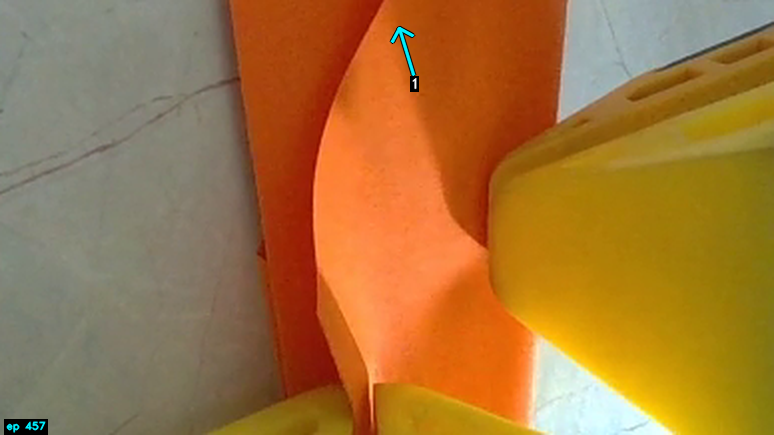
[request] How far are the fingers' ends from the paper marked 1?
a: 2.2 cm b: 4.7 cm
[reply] b
